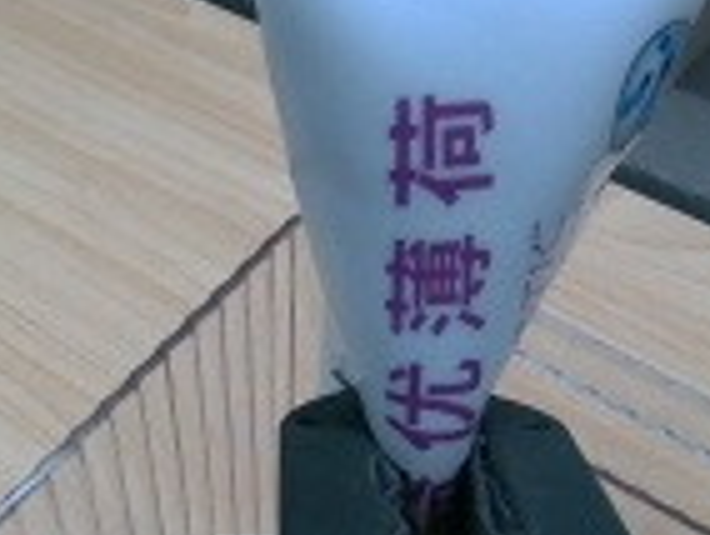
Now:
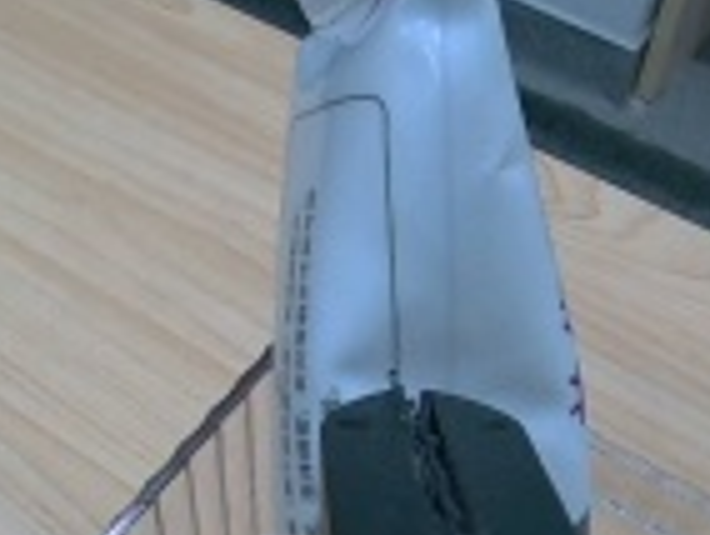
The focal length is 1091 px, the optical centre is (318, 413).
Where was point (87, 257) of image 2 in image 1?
[95, 227]
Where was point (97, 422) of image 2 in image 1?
[105, 368]
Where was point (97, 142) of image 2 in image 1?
[103, 128]
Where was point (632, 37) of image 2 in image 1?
hidden
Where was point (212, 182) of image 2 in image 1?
[210, 163]
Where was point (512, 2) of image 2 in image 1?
hidden
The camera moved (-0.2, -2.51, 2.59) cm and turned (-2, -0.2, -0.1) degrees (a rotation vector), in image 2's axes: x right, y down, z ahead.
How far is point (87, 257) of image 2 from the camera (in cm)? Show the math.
Same point in image 1: (95, 227)
Lens distortion: small
With the camera's turn undone = (95, 227) rotated by (2, 0.2, 0.1) degrees = (98, 187)
Shift in y = 187 - 257 = -70 px
Pixels from centre = 187 - 413 = -226 px
Depth = (focal length * move down - pixels from centre * move ahead) / shift = (1091 * (-2.51) - (-226) * 2.59) / (-70) = (-2738.41 - (-585.34)) / (-70) = -2153.07 / (-70) = 30.8 cm
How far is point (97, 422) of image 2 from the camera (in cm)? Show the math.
Same point in image 1: (105, 368)
Lens distortion: small
With the camera's turn undone = (105, 368) rotated by (2, 0.2, 0.1) degrees = (109, 329)
Shift in y = 329 - 422 = -93 px
Pixels from centre = 329 - 413 = -84 px
Depth = (focal length * move down - pixels from centre * move ahead) / shift = (1091 * (-2.51) - (-84) * 2.59) / (-93) = (-2738.41 - (-217.56)) / (-93) = -2520.85 / (-93) = 27.1 cm
